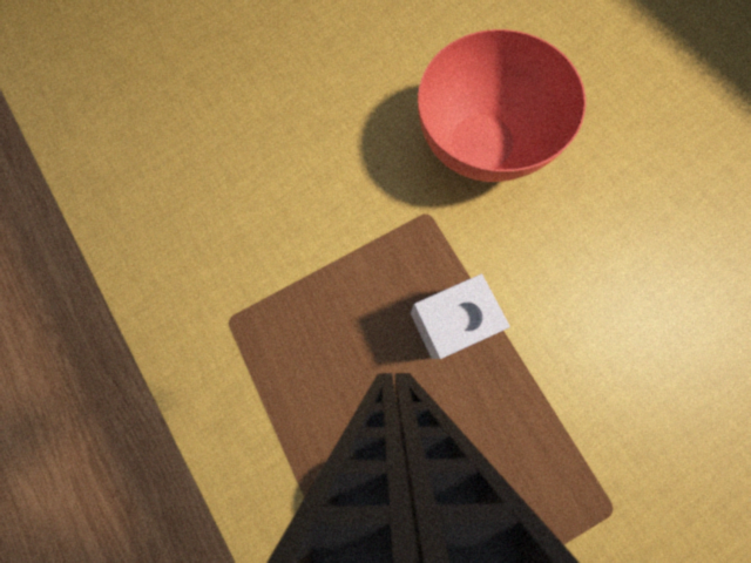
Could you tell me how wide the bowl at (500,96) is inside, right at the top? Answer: 14 cm
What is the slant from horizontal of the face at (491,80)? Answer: 52 degrees
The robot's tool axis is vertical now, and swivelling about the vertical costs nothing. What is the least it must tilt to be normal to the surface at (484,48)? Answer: 77 degrees
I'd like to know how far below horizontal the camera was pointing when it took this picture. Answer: 77 degrees
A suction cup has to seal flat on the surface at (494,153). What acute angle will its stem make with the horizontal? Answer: 90 degrees
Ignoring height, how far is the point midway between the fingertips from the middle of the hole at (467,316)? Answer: 7 cm
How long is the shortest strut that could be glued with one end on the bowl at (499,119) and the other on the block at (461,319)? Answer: 9 cm
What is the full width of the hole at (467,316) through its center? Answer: 2 cm
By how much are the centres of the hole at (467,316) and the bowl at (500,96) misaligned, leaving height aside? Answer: 20 cm
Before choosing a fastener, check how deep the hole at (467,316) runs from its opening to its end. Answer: 1 cm
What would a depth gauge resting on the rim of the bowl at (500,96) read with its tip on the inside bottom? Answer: 7 cm
